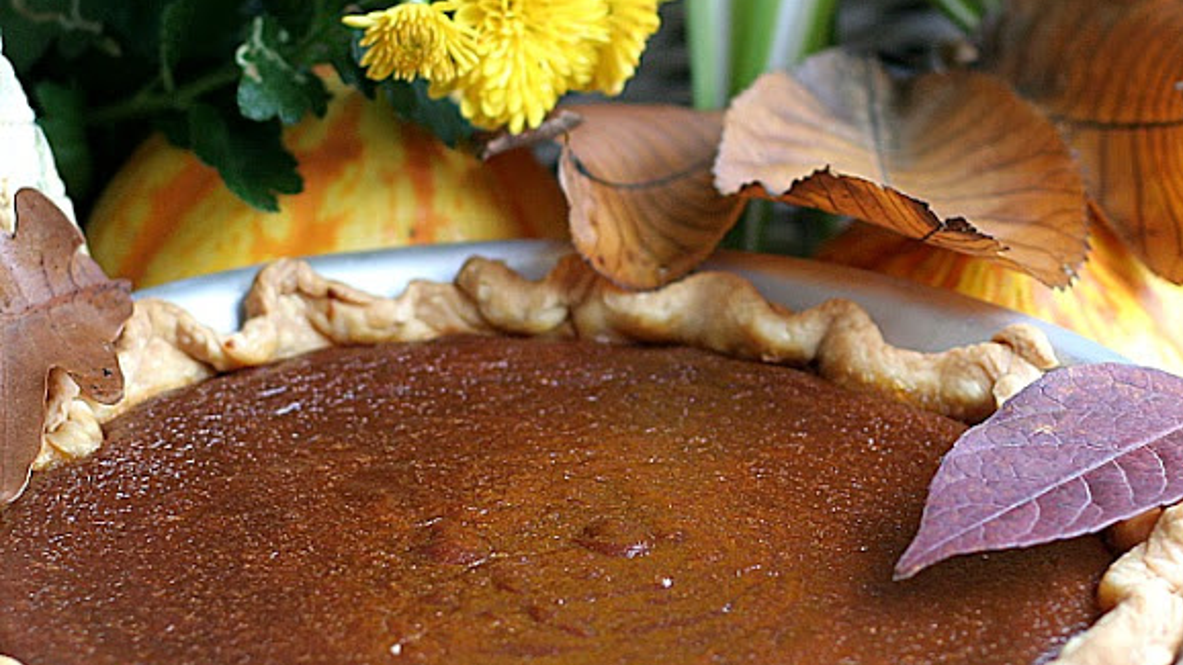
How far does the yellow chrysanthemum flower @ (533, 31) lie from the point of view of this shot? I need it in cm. The depth is 56.0 cm.
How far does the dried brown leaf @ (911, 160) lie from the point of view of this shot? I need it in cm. The depth is 58.3 cm.
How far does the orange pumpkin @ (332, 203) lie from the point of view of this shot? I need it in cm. The depth is 61.3 cm.
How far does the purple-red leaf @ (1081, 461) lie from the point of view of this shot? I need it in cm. The depth is 46.6 cm.
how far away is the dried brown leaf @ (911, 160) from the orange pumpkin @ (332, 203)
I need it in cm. Just about 13.8 cm.
